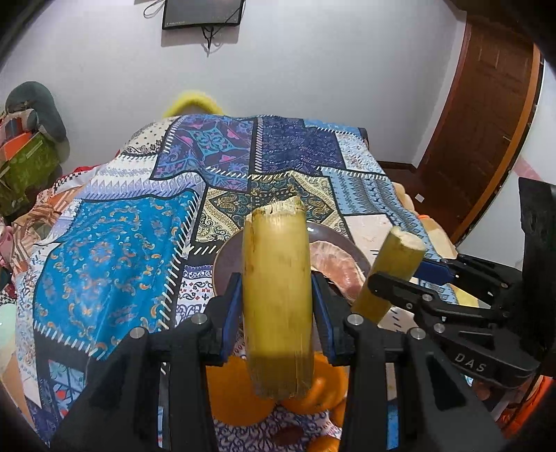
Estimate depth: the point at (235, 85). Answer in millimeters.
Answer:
Somewhere near 996 millimeters.
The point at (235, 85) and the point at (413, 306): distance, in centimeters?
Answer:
125.8 centimeters or so.
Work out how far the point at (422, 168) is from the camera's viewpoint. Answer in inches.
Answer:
Roughly 70.2 inches from the viewpoint.
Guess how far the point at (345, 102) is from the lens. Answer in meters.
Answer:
Around 1.249 meters.
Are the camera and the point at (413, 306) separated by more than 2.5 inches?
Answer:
yes
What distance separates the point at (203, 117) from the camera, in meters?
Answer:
The camera is 0.466 meters from the point at (203, 117).
